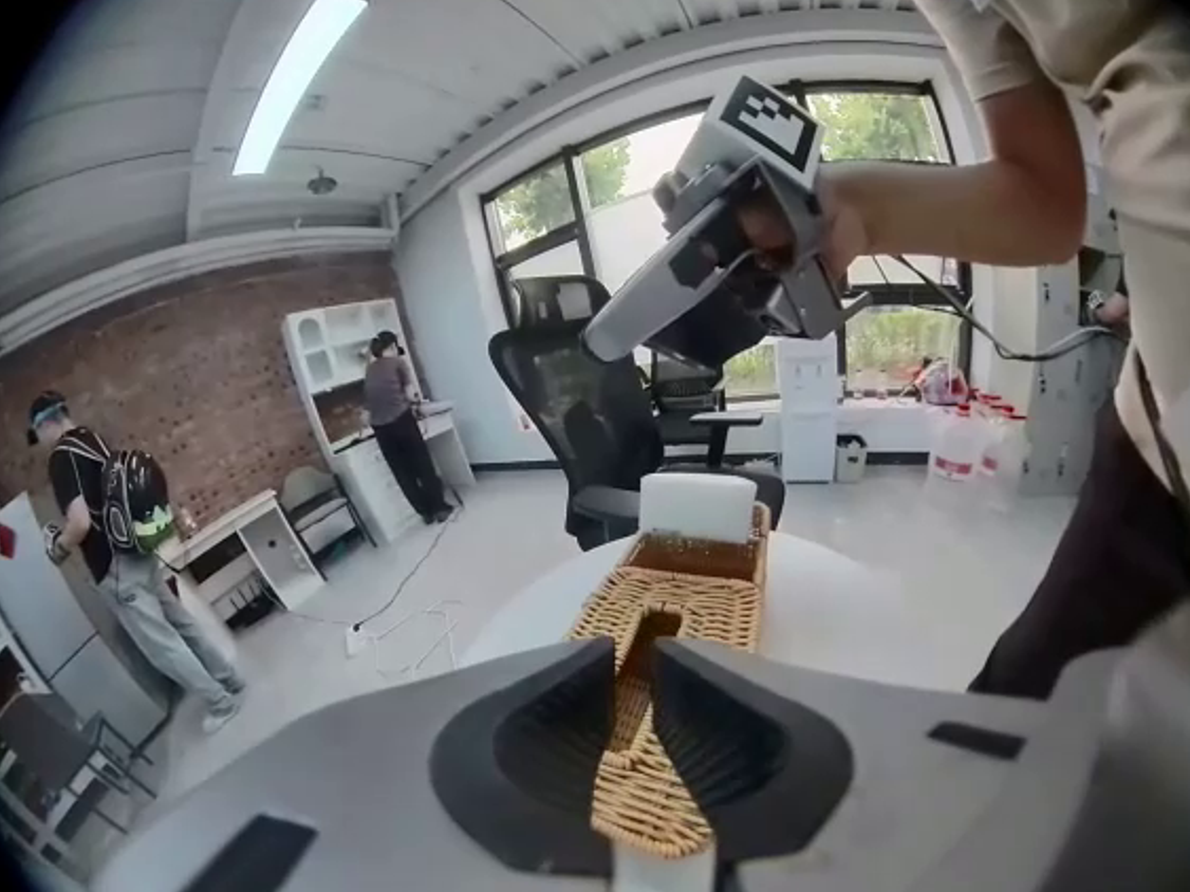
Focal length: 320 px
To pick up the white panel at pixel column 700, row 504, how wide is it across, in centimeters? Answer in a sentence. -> The estimated width of the white panel at pixel column 700, row 504 is 5.9 centimeters.
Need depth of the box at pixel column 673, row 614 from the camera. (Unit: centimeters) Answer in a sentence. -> The box at pixel column 673, row 614 is at a depth of 22.3 centimeters.
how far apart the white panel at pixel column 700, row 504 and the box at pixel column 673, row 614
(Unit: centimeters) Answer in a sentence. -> The segment joining the white panel at pixel column 700, row 504 and the box at pixel column 673, row 614 has a length of 10.2 centimeters.
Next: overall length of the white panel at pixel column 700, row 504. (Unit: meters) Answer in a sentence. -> At its longest, the white panel at pixel column 700, row 504 measures roughly 0.108 meters.
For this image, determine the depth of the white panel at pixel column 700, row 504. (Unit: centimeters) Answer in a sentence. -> The z-distance from the camera to the white panel at pixel column 700, row 504 is 28.2 centimeters.
